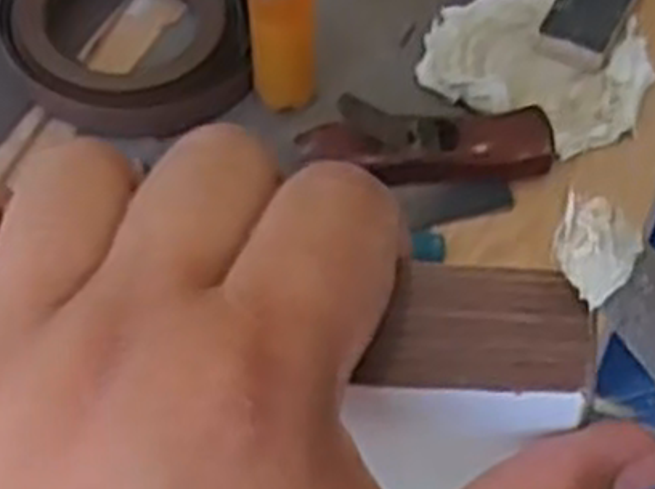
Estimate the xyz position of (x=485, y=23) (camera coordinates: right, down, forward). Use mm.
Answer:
(131, -183, 1029)

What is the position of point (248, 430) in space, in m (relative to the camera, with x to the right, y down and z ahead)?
(-0.012, 0.029, 0.187)

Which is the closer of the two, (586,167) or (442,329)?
(442,329)

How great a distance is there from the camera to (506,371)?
0.729 feet

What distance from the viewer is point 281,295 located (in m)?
0.197

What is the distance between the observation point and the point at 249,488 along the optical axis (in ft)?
0.612

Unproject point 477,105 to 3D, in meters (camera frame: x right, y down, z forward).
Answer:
(0.118, -0.109, 0.972)

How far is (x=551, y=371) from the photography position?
22.2 centimetres

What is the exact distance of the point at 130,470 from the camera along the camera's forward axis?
0.186 m

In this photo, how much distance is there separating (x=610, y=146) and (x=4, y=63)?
49.2 cm

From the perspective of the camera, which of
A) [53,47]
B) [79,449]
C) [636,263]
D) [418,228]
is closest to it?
[79,449]

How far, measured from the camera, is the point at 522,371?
0.222m

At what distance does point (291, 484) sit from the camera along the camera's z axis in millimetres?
189

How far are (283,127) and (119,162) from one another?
0.753 meters

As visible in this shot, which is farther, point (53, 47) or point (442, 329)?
point (53, 47)

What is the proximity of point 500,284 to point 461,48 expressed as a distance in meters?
0.807

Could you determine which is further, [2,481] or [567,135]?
[567,135]

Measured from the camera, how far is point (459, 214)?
918 mm

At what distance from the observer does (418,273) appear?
0.740 ft

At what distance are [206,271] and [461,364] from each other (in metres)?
0.052

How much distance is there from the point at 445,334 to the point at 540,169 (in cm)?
74.0

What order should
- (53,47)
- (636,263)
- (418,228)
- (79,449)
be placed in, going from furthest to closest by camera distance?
(53,47), (418,228), (636,263), (79,449)
